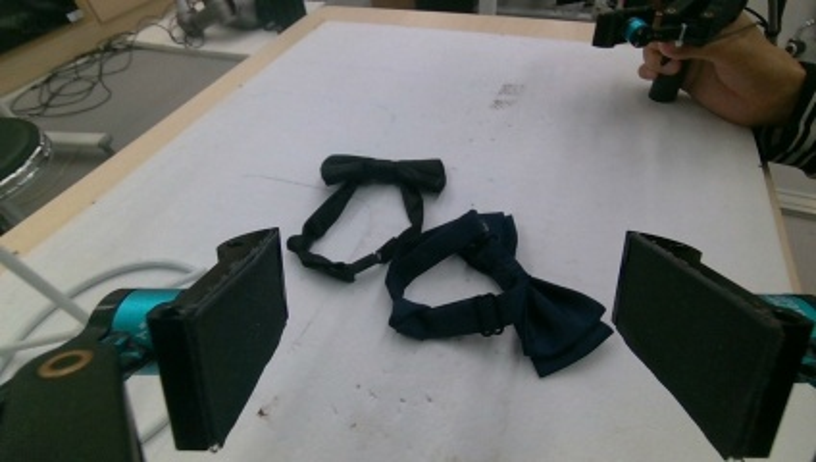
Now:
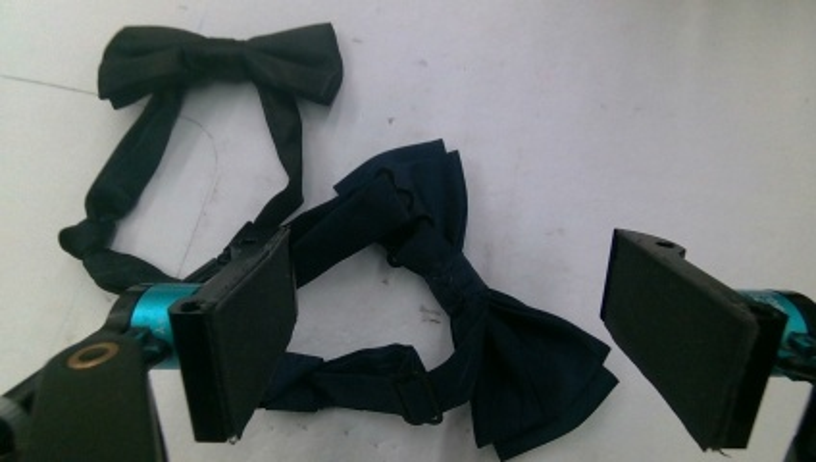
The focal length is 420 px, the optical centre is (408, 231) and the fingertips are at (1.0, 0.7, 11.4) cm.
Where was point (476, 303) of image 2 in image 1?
[522, 277]
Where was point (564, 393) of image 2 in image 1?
[576, 328]
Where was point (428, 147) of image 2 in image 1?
[493, 214]
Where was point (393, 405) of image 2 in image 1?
[473, 326]
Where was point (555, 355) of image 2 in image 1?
[570, 311]
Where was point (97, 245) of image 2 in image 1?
[304, 247]
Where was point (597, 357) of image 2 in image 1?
[596, 313]
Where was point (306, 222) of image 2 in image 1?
[421, 238]
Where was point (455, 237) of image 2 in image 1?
[510, 248]
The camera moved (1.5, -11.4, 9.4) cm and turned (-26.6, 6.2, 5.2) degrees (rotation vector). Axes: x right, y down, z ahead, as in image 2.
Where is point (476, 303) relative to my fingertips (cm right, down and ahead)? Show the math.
Match in image 1: (522, 277)
Lens distortion: small
With the camera's turn undone = (522, 277) rotated by (26.6, -6.2, -5.2) degrees = (474, 67)
Parallax in y = 67 − 303 = -236 px
Pixels from centre = 67 − 231 = -164 px
Depth = (focal length × move down − pixels from centre × move ahead) / parallax = (420 × (-11.4) − (-164) × 9.4) / (-236) = (-4788 − (-1541.6)) / (-236) = -3246.4 / (-236) = 13.8 cm
Right of the camera = (x − centre x) × depth / focal length = (476 − 408) × 13.8 / 420 = 2.2 cm
Down from the camera = (y − centre y) × depth / focal length = (303 − 231) × 13.8 / 420 = 2.4 cm
From the fingertips = (right, down, depth) − fingertips = (2.2, 2.4, 13.8) − (1.0, 0.7, 11.4) = (1.2, 1.7, 2.4) cm
Between the fingers? no
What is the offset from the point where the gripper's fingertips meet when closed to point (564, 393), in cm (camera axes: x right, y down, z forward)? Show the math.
Match in image 1: (576, 328)
Lens distortion: small
With the camera's turn undone = (576, 328) rotated by (26.6, -6.2, -5.2) degrees = (525, 116)
Parallax in y = 116 − 393 = -277 px
Pixels from centre = 116 − 231 = -115 px
Depth = (focal length × move down − pixels from centre × move ahead) / parallax = (420 × (-11.4) − (-115) × 9.4) / (-277) = (-4788 − (-1081)) / (-277) = -3707 / (-277) = 13.4 cm
Right of the camera = (x − centre x) × depth / focal length = (564 − 408) × 13.4 / 420 = 5.0 cm
Down from the camera = (y − centre y) × depth / focal length = (393 − 231) × 13.4 / 420 = 5.2 cm
From the fingertips = (right, down, depth) − fingertips = (5.0, 5.2, 13.4) − (1.0, 0.7, 11.4) = (4.0, 4.5, 2.0) cm
Between the fingers? no
